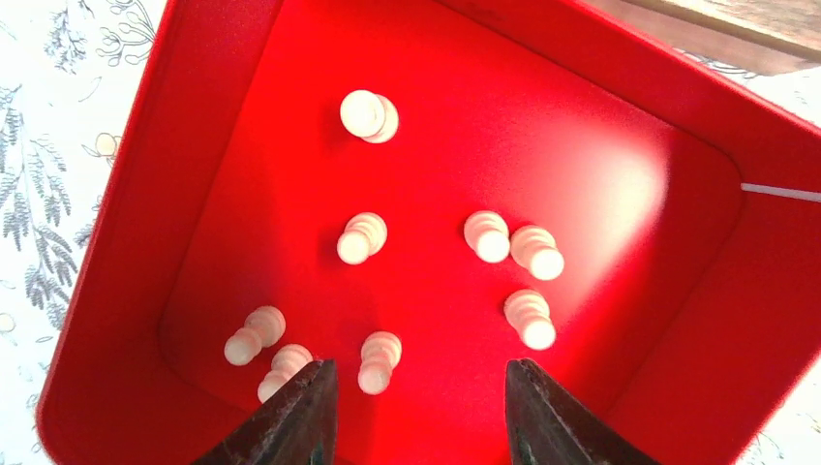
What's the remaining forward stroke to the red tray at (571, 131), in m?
That'd be 0.080 m.
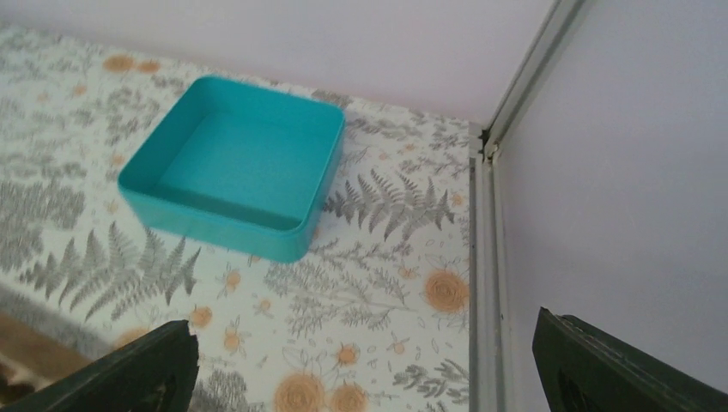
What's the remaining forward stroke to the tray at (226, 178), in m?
That'd be 0.319 m.
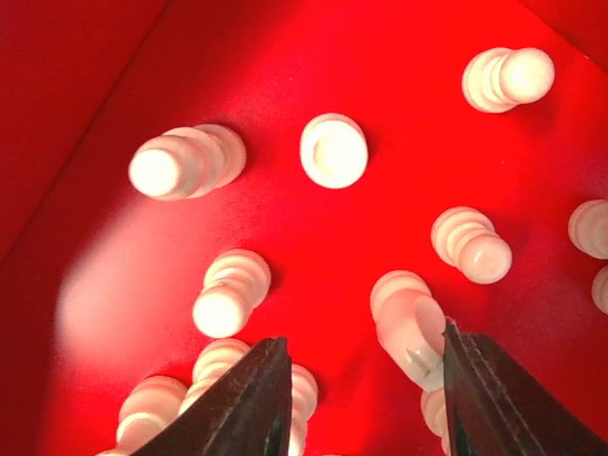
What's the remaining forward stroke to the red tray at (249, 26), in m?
That'd be 0.051 m.
